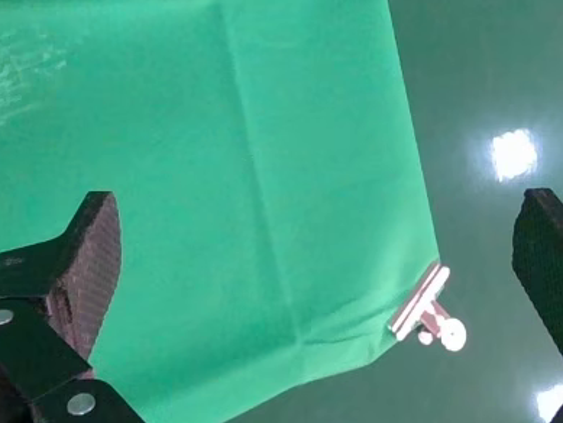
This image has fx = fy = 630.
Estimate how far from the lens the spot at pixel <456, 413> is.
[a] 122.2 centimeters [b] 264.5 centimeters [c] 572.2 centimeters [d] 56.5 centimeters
[d]
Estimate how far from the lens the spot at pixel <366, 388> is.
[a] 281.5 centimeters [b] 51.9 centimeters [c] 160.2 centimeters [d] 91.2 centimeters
[b]
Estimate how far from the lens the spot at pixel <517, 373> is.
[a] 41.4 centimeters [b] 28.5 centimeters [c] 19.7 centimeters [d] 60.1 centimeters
[d]
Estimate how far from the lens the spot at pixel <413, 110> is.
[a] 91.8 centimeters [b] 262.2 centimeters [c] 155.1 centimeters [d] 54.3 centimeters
[d]
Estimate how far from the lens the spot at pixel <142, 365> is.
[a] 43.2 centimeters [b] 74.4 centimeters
[a]
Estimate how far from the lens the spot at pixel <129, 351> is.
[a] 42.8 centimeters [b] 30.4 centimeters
[a]
